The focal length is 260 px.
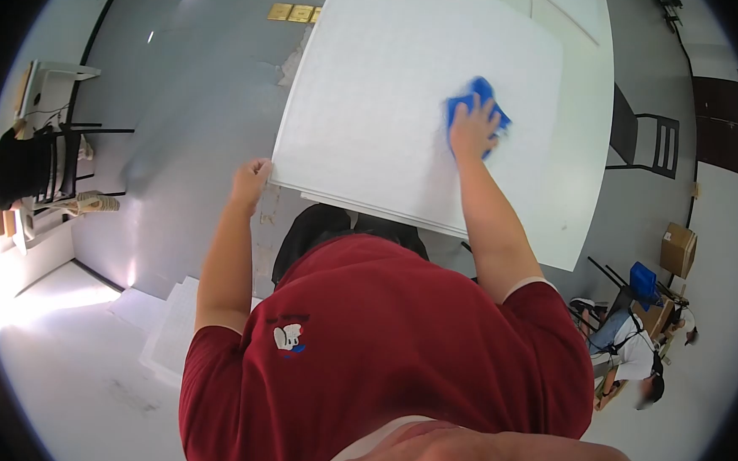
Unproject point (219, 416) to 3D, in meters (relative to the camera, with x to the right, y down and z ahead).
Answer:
(-0.113, 0.141, 0.133)

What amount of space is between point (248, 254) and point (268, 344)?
9.68 inches

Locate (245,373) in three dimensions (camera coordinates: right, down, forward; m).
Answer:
(-0.096, 0.111, 0.162)

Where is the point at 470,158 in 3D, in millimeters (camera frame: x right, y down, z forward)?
(173, -123, 407)

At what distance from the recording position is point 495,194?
374 millimetres

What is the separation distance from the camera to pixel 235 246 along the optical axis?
14.02 inches

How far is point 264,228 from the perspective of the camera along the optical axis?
1223 mm

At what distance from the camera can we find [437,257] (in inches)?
38.18

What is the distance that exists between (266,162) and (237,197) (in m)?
0.102

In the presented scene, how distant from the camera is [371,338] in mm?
191

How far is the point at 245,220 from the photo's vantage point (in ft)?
1.267

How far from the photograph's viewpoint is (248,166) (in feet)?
1.374

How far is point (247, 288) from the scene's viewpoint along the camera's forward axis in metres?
0.372

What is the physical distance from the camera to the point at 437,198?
500 millimetres

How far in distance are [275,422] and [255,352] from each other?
0.199ft
